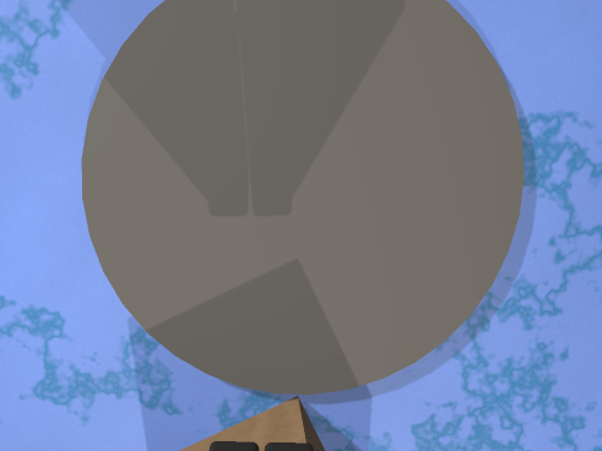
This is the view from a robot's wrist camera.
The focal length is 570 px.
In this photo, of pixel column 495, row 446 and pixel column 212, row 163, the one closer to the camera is pixel column 212, row 163.
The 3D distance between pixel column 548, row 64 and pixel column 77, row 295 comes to 5 inches.
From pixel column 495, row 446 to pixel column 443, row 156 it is 3 inches.
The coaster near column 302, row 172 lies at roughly 5 inches from the camera.
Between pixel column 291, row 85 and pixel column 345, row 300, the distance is 2 inches.
